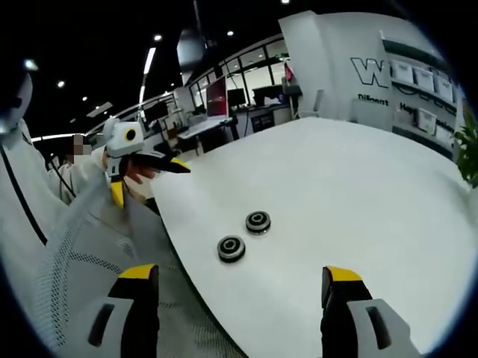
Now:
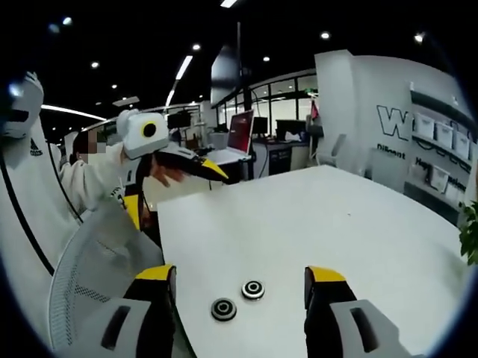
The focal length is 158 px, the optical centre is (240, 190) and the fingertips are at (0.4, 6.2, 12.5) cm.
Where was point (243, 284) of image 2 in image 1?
[247, 217]
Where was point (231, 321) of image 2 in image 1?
[240, 259]
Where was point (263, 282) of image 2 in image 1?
[266, 212]
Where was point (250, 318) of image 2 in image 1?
[261, 252]
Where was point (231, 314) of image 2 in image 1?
[239, 251]
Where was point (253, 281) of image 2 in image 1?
[256, 212]
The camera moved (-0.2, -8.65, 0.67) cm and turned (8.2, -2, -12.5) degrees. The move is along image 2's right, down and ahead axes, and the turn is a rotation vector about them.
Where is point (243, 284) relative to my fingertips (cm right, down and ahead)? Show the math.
In image 1: (247, 217)
Lens distortion: too large to triangulate
Depth ~ 25.6 cm
Right of the camera ~ 0.5 cm
Down from the camera ~ 17.4 cm
From the fingertips = (right, down, depth) - fingertips = (0.5, 17.4, 25.6) - (0.4, 6.2, 12.5) = (0.1, 11.2, 13.1) cm
Between the fingers? no
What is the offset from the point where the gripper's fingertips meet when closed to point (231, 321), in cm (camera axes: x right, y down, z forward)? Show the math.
In image 1: (240, 259)
Lens distortion: too large to triangulate
Depth ~ 20.0 cm
Right of the camera ~ -1.7 cm
Down from the camera ~ 22.2 cm
From the fingertips = (right, down, depth) - fingertips = (-1.7, 22.2, 20.0) - (0.4, 6.2, 12.5) = (-2.1, 16.0, 7.5) cm
Between the fingers? no
